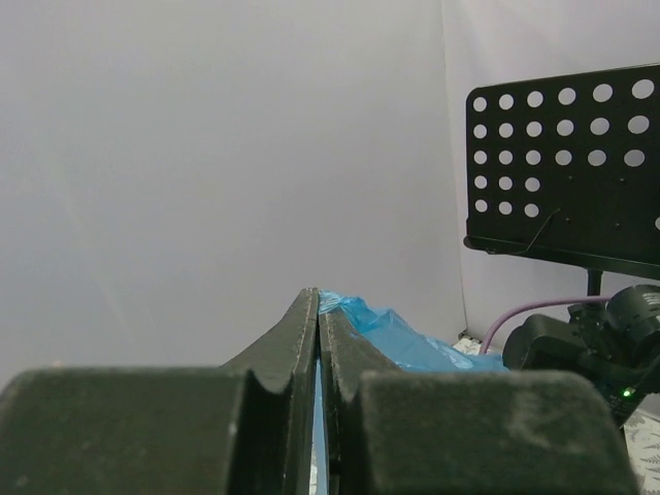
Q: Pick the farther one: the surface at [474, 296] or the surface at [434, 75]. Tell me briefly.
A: My answer is the surface at [474, 296].
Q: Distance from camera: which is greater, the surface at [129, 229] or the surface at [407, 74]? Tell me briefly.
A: The surface at [407, 74] lies farther out.
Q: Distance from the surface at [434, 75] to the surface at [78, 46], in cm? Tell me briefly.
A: 69.9 cm or so.
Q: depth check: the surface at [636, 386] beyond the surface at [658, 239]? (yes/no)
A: no
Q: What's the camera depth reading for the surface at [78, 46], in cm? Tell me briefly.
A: 54.4 cm, roughly.
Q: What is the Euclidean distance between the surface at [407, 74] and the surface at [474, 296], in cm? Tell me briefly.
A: Around 62.3 cm, point to point.
